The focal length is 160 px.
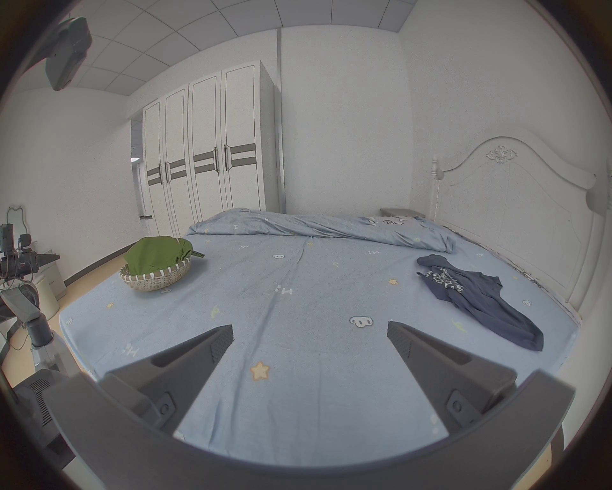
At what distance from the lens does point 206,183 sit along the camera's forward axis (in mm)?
1425

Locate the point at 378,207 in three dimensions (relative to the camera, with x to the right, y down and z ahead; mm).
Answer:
(857, -460, 1844)

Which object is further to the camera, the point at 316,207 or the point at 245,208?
the point at 316,207

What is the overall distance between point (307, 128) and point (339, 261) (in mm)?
1696

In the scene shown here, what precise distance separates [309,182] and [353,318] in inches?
68.29

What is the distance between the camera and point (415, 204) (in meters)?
1.64

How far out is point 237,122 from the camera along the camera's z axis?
120.3 cm

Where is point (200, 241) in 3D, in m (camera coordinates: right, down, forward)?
(-0.636, -0.027, 0.899)

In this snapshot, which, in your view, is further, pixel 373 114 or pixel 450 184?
pixel 373 114

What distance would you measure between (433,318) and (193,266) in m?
0.83

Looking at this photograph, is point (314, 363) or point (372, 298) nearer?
point (314, 363)

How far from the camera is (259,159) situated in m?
1.32

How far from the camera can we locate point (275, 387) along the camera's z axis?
0.21 meters

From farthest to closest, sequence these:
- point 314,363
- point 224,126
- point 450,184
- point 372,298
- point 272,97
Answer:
1. point 272,97
2. point 224,126
3. point 450,184
4. point 372,298
5. point 314,363

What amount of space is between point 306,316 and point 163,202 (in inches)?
84.39

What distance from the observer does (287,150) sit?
5.660 feet

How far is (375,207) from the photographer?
1850 mm

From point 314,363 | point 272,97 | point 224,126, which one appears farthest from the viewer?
point 272,97

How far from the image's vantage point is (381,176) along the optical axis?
172.0 cm

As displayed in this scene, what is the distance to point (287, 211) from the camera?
1.98 m

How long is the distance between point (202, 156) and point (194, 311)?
1589mm

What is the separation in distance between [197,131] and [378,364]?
6.702ft

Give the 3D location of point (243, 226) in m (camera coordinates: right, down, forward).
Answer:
(-0.404, -0.129, 1.027)
